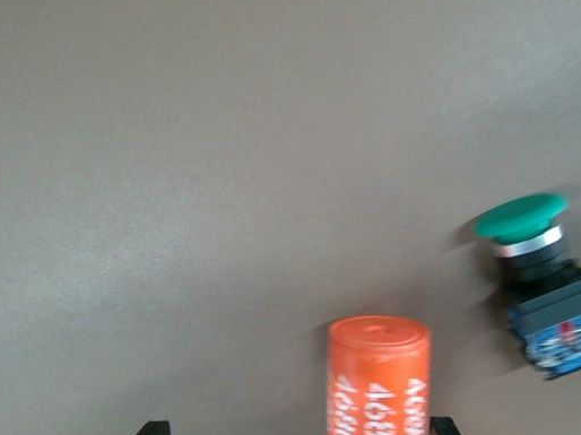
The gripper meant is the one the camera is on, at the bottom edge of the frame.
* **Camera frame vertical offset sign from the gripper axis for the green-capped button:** up
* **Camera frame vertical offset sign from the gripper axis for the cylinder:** down
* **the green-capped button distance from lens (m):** 0.196
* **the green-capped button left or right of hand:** right
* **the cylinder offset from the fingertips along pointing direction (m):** 0.024
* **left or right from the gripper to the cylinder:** right
